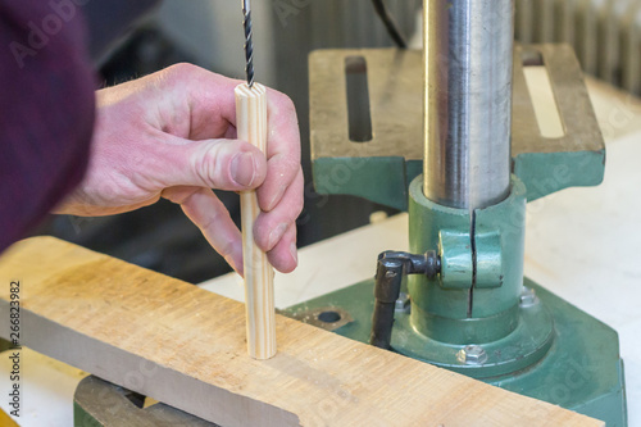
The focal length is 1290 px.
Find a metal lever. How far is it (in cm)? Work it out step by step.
Location: (392, 287)
Opposite edges: (369, 343), (413, 254)
Span in the image = √((413 − 369)² + (343 − 254)²) = 99 px
Physical span ≈ 6.5 cm
Depth = focal length × physical span / span in the image = 1290 × 6.5 / 99 = 84.7 cm
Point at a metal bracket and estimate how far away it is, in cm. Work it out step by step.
Location: (404, 126)
Opposite edges: (312, 123), (599, 131)
Span in the image = √((599 − 312)² + (131 − 123)²) = 287 px
Physical span ≈ 21.9 cm
Depth = focal length × physical span / span in the image = 1290 × 21.9 / 287 = 98.4 cm
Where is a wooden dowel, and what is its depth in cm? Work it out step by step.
Location: (248, 217)
Opposite edges: (245, 83), (260, 358)
Span in the image = √((260 − 245)² + (358 − 83)²) = 275 px
Physical span ≈ 17.4 cm
Depth = focal length × physical span / span in the image = 1290 × 17.4 / 275 = 81.6 cm
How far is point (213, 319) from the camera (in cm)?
88.8
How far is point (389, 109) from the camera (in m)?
1.060
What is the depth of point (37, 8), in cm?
64.6
